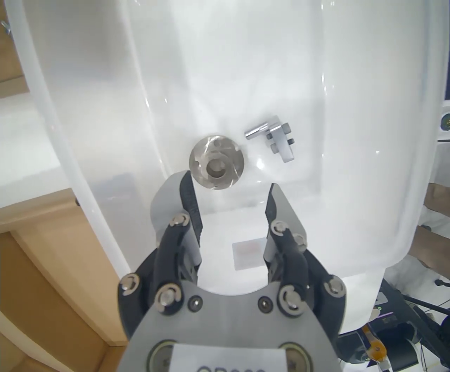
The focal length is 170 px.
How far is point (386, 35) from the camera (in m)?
0.140
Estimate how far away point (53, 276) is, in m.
0.227
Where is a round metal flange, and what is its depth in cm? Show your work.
Position in the image: (216, 159)
Edges: (189, 162), (243, 162)
Size in the image = 243 − 189 = 54 px
Physical size ≈ 5.7 cm
Depth = focal length × physical size ÷ size in the image = 170 × 5.7 ÷ 54 = 17.9 cm
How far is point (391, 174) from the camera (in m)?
0.199
